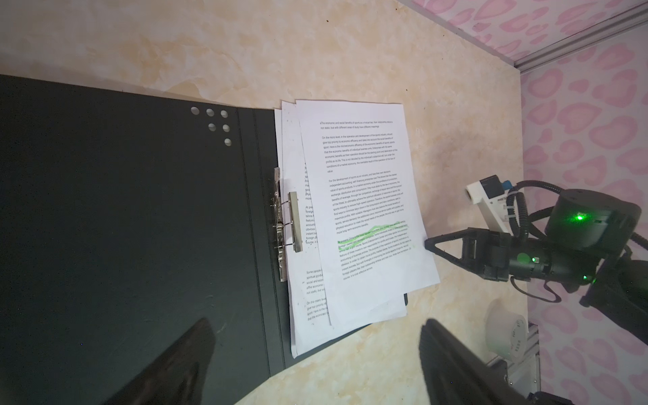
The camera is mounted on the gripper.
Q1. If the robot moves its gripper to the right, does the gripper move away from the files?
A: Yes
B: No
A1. B

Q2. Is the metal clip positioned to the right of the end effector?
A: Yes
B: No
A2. B

